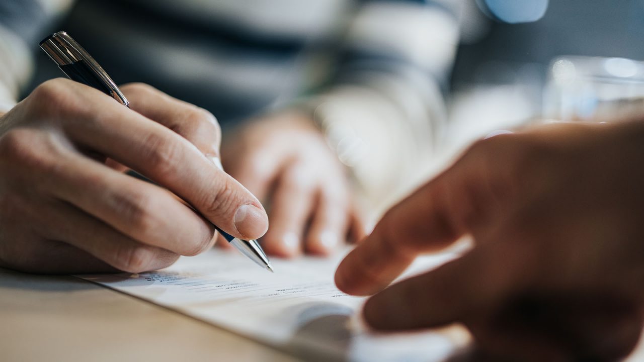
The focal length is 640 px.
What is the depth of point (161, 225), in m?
0.235
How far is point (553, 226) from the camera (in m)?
0.181
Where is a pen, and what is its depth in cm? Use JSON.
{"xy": [107, 86], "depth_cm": 25.1}
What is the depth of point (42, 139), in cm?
23.5
